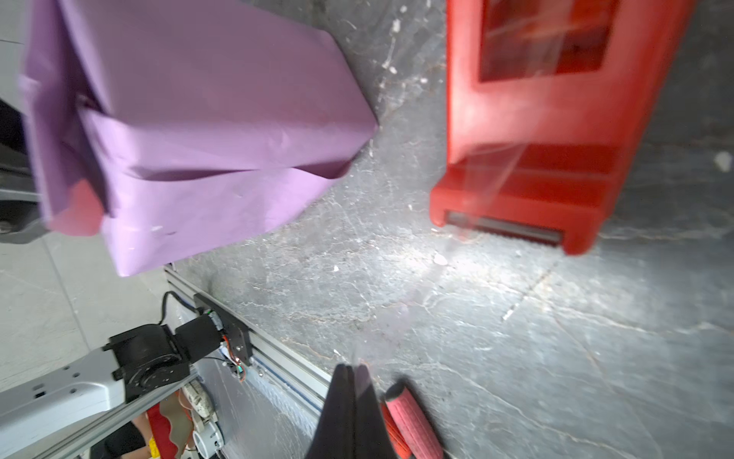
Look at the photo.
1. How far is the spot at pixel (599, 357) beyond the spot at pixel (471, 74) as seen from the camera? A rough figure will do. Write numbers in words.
Four centimetres
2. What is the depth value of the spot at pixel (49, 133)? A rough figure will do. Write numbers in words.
Nine centimetres
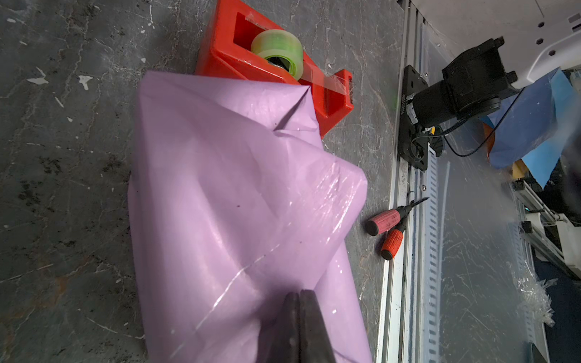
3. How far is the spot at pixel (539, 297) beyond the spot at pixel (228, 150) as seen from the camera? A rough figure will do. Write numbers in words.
Forty-four centimetres
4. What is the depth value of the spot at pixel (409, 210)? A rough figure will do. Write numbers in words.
Thirty-six centimetres
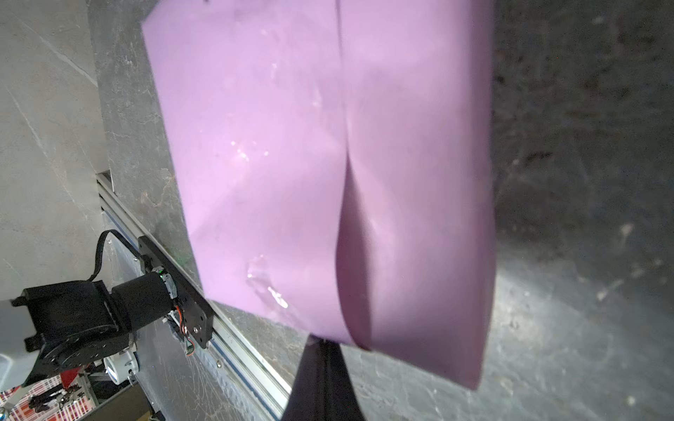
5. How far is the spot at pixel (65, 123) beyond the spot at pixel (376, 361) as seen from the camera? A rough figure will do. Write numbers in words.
Twenty-six centimetres
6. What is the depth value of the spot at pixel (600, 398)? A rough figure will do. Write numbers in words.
Ten centimetres
